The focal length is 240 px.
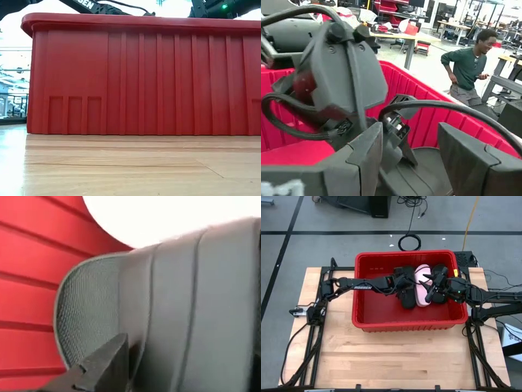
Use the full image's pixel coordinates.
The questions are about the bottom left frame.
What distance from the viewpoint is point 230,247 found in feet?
0.264

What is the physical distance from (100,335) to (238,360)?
93 millimetres

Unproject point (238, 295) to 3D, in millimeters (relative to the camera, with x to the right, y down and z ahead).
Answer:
(36, 1, 78)

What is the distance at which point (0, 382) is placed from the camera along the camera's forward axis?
0.169 meters

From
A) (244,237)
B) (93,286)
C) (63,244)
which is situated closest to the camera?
(244,237)

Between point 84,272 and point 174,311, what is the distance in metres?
0.086

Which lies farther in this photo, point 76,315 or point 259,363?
point 76,315

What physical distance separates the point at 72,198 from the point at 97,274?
85mm

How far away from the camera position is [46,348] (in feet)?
0.625

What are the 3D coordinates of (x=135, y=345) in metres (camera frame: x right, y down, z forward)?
(0.003, 0.024, 0.112)

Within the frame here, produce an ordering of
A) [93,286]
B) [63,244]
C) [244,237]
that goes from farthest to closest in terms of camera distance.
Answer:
[63,244], [93,286], [244,237]

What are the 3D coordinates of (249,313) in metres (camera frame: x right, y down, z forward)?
(0.039, 0.006, 0.075)

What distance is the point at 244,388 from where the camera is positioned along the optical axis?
0.074 m

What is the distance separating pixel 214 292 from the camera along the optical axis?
8.4 cm

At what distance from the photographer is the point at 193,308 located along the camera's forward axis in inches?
3.50

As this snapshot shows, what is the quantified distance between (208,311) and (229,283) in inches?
0.49

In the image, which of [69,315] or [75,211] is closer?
[69,315]

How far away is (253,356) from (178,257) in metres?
0.047

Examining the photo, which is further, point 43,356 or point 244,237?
point 43,356

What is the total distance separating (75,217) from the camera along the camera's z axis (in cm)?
20.9

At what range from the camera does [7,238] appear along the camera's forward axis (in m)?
0.174

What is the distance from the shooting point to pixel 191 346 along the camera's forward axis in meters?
0.088
